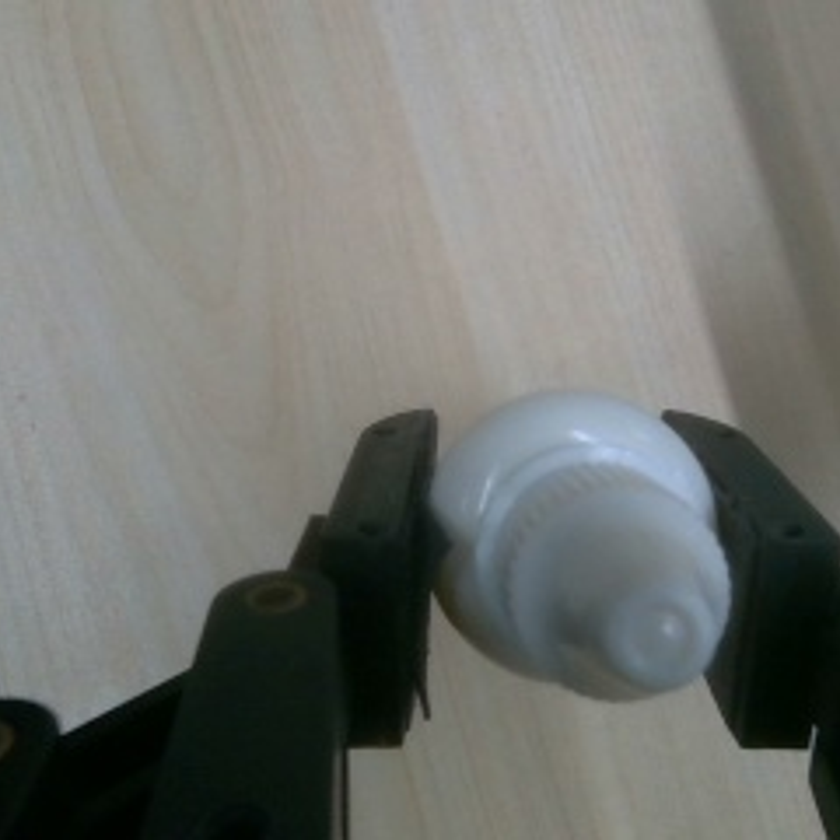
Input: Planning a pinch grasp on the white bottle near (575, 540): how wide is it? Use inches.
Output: approx. 1.1 inches
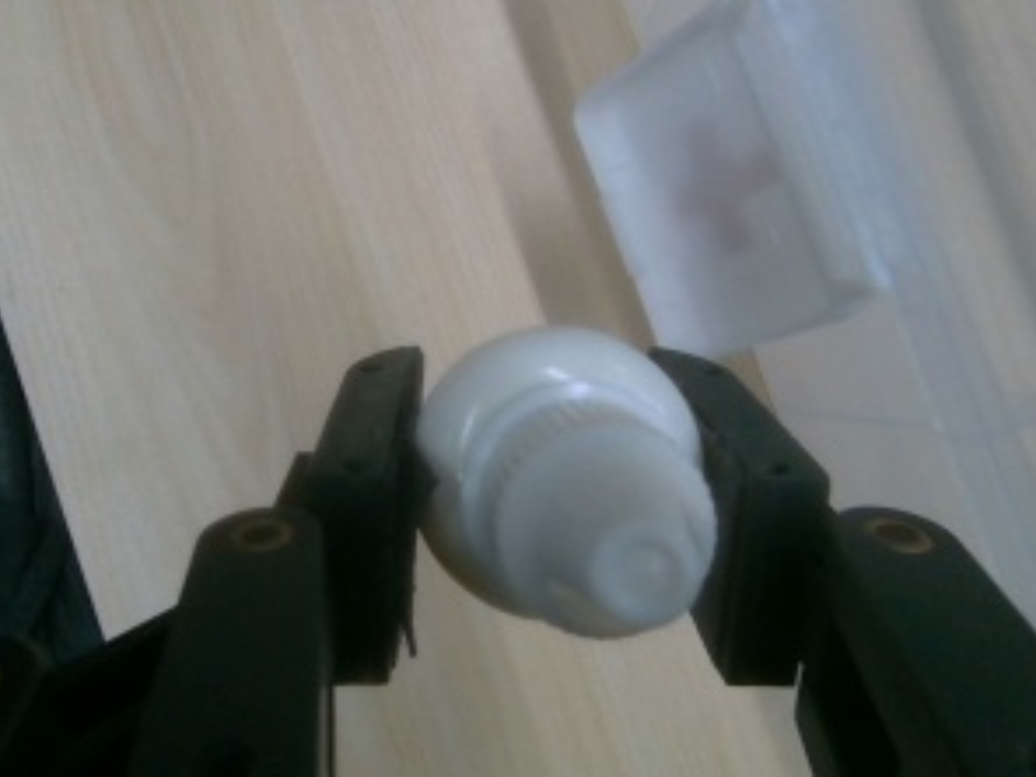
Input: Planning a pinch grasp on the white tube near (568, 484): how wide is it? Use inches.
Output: approx. 1.1 inches
